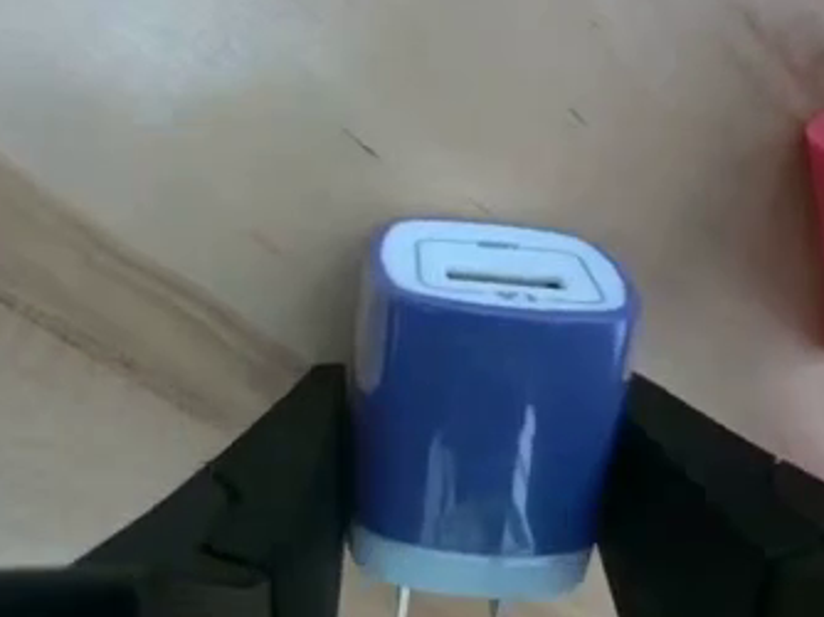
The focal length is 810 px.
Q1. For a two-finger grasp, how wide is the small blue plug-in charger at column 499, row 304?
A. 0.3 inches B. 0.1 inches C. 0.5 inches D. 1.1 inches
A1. D

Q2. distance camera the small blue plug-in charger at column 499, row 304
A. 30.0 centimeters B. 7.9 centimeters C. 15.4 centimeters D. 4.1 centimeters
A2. B

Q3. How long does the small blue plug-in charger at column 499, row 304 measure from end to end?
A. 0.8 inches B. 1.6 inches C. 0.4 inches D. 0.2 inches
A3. B

